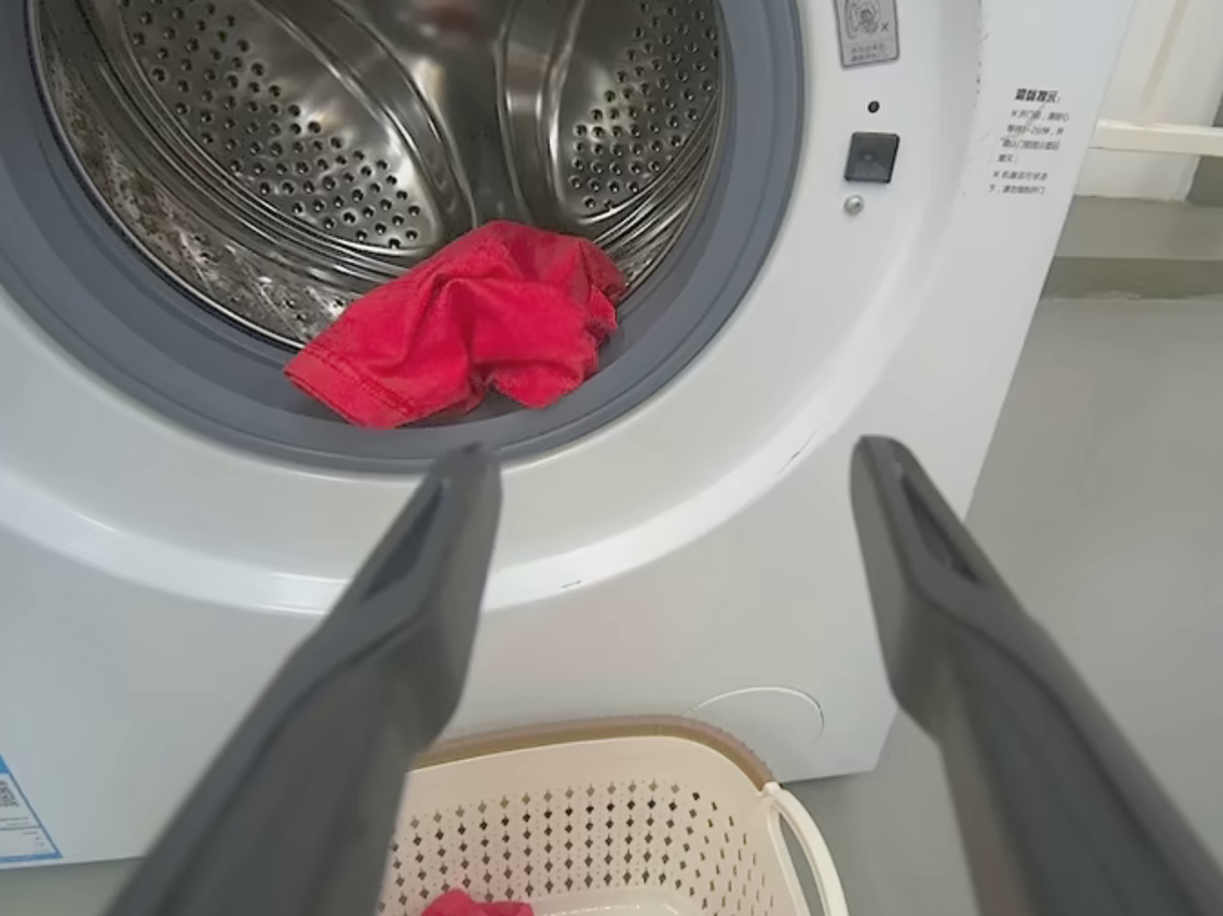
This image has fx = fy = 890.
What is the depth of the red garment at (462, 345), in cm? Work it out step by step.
True span ≈ 14.7 cm
Edges: (345, 417), (607, 257)
Apparent span = √((607 - 345)² + (417 - 257)²) = 307 px
Distance = focal length × true span / apparent span = 890 × 14.7 / 307 = 42.6 cm
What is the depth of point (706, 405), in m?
0.437
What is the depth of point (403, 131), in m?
0.681
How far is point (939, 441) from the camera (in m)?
0.456
